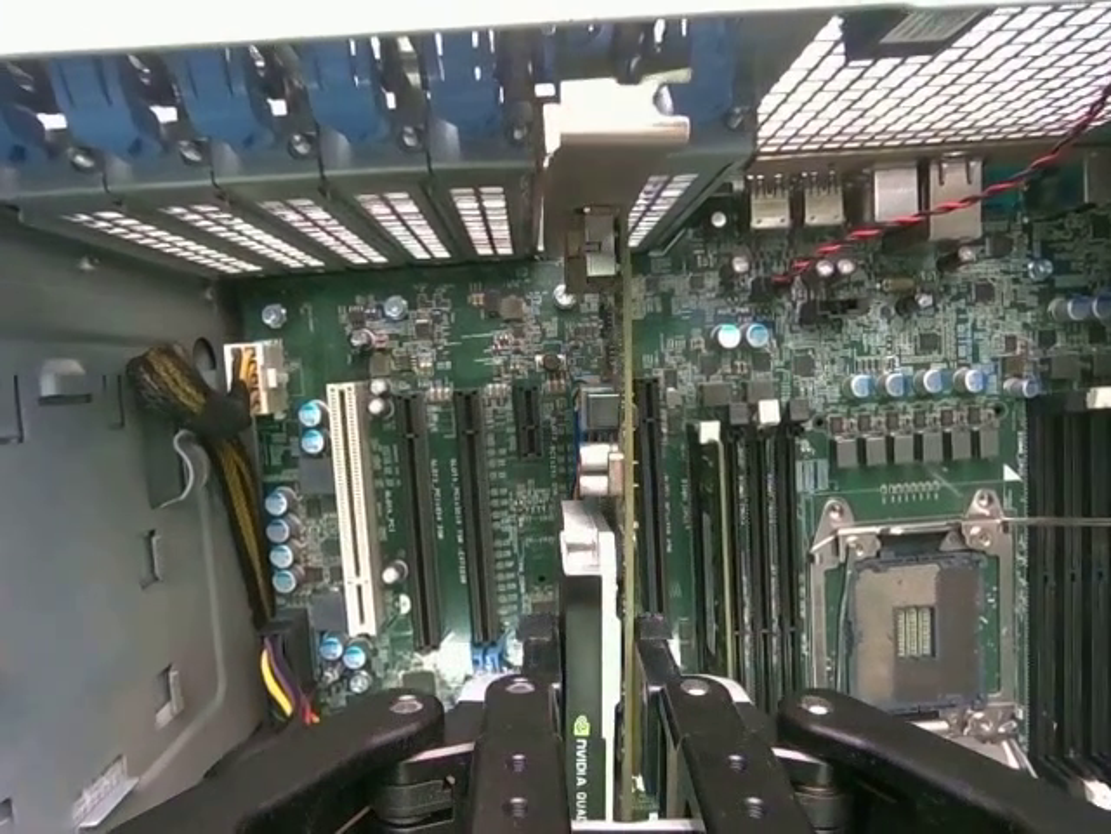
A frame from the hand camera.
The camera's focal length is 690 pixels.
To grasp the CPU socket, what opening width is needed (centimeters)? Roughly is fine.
8 cm

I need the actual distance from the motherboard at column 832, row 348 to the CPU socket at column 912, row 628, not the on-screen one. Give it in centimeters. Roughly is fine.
11 cm

